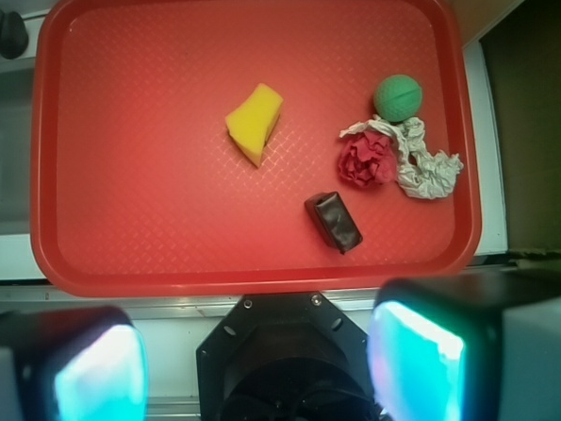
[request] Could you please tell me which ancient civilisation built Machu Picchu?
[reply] The Inca civilisation.
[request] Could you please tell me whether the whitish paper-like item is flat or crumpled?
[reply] It is crumpled.
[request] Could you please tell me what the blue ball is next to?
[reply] The ball is actually green, and it is next to some crumpled, paper-like items.
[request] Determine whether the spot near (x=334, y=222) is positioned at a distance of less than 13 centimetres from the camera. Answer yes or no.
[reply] No
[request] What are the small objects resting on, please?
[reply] They are resting on a red tray with rounded corners and a textured surface.
